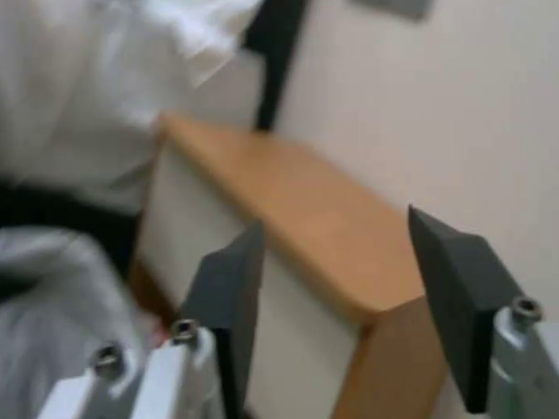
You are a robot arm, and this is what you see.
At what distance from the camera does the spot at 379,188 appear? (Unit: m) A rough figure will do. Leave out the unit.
0.68
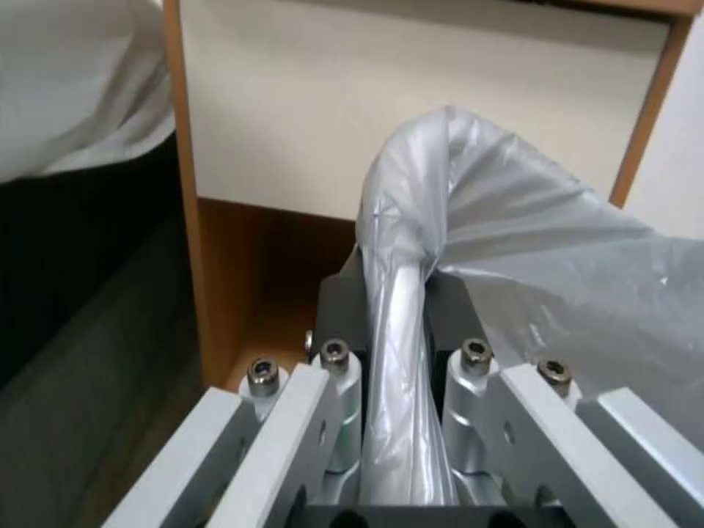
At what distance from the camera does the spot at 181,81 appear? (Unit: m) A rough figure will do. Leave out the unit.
0.28
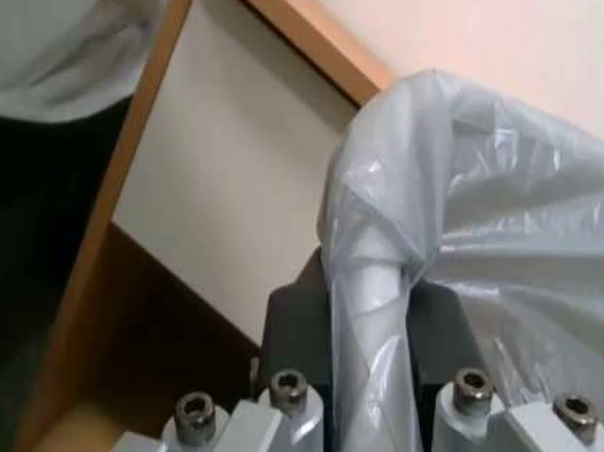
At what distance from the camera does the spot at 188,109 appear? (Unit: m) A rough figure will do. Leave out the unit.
0.30
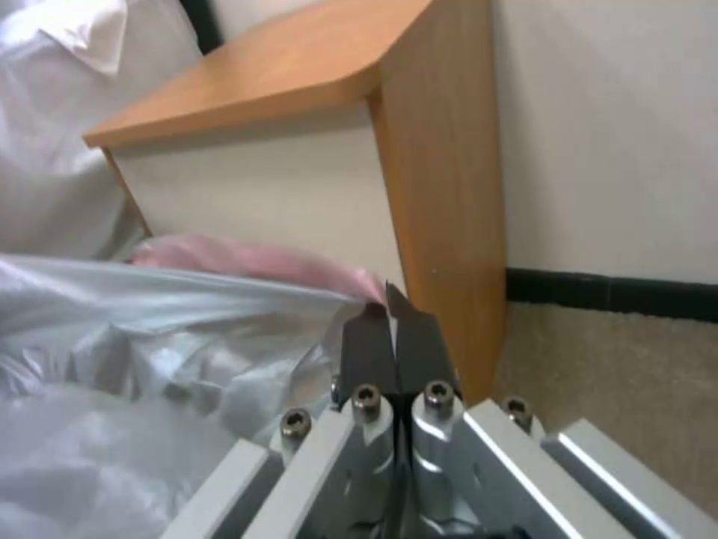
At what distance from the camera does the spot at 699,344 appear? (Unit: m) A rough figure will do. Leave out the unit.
0.51
